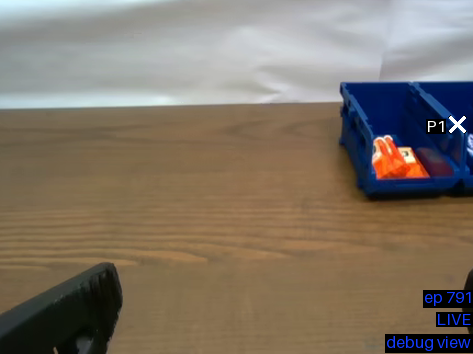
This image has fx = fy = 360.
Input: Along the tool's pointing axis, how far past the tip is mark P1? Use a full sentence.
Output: Along the tool axis, mark P1 sits beyond the tool tip by 28 centimeters.
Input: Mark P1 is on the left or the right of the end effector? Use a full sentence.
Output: Relative to my fingers, mark P1 is on my right.
